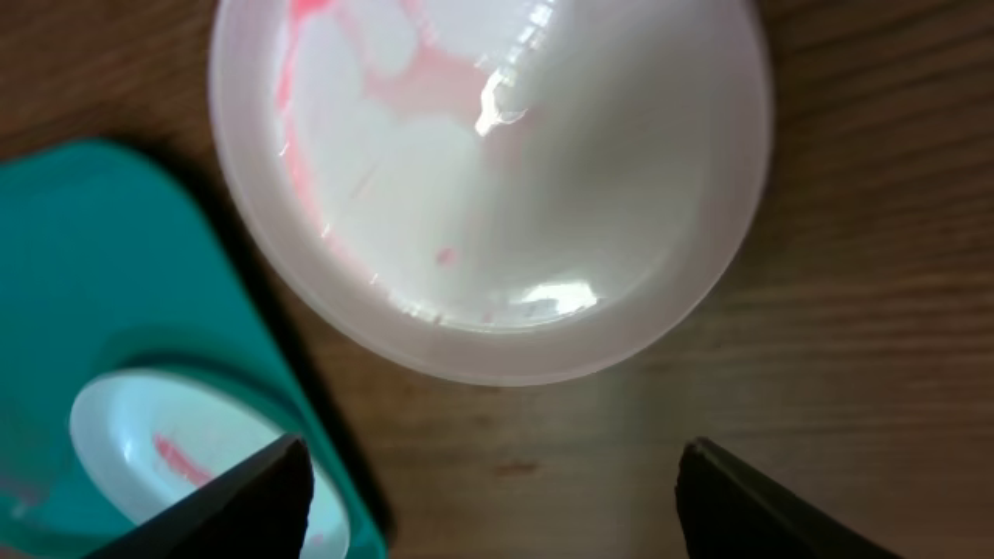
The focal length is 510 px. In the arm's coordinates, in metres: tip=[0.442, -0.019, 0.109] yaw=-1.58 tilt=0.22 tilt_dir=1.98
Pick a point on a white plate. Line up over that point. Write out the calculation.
White plate: at (494, 154)
Going straight down, the gripper lands at: (554, 219)
Gap right in the picture ≈ -0.023 m
Gap up in the picture ≈ 0.025 m
Picture right, in the arm's axes = (cos(yaw), sin(yaw)) = (cos(-1.58), sin(-1.58)) = (-0.009, -1.000)
Picture up, in the arm's axes = (-sin(yaw), cos(yaw)) = (1.000, -0.009)
Move = gap right × picture right + gap up × picture up = -0.023 × (-0.009, -1.000) + 0.025 × (1.000, -0.009) = (0.025, 0.023) m
Target = tip + move = (0.442, -0.019) + (0.025, 0.023) = (0.467, 0.004) m
Distance to move = √(0.025² + 0.023²) = 0.034 m
Lined up already (within 0.02 m)? 0.034 ≥ 0.02, so no
